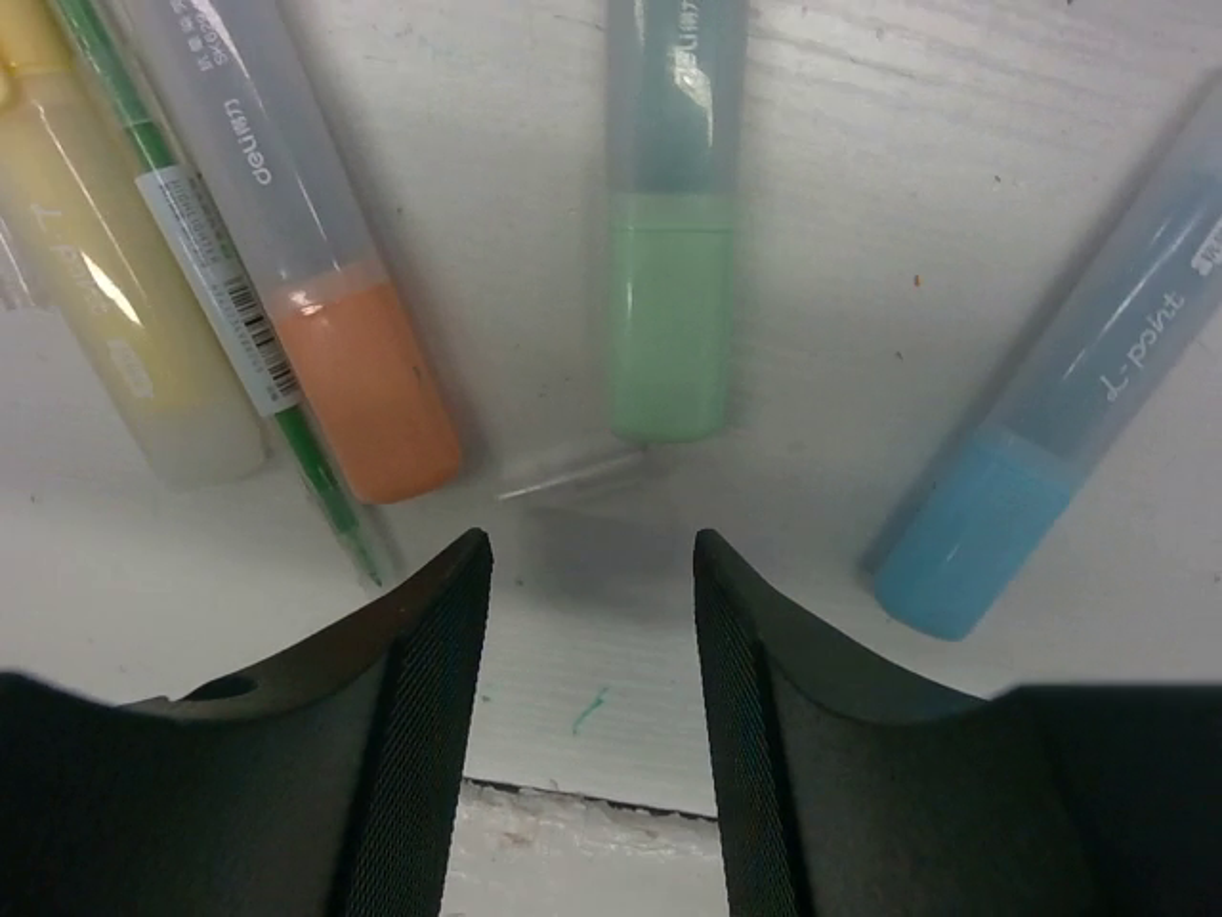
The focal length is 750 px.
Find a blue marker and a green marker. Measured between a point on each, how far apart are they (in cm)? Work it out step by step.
Blue marker: at (1148, 295), depth ≈ 13.2 cm
Green marker: at (676, 48), depth ≈ 11.9 cm
Gap across the image ≈ 9.3 cm
Depth gap = 13.2 − 11.9 = 1.3 cm
Straight-line distance = √(gap across the image² + depth gap²) = √(9.3² + 1.3²) = 9.4 cm
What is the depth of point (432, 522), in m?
0.17
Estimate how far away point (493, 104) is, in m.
0.14
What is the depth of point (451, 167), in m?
0.14
